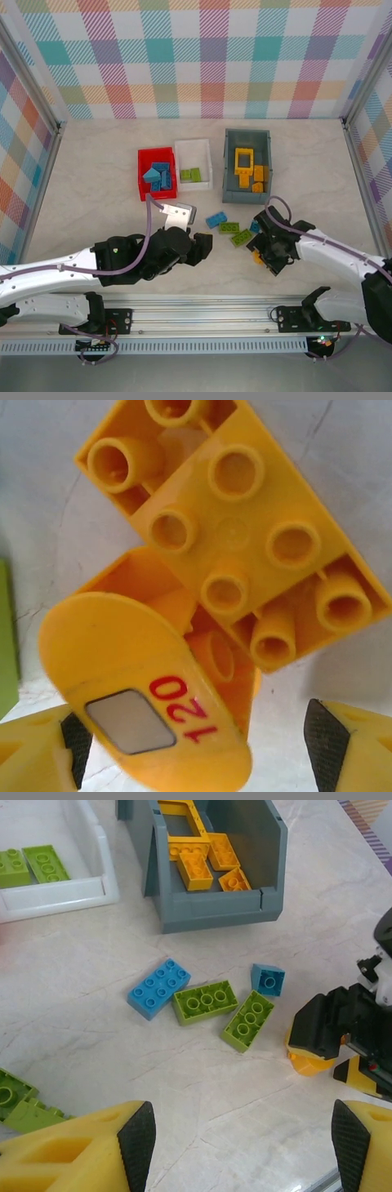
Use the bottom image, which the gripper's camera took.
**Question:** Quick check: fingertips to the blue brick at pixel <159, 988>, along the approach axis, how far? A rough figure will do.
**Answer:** about 23 cm

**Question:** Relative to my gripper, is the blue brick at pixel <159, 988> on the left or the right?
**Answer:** left

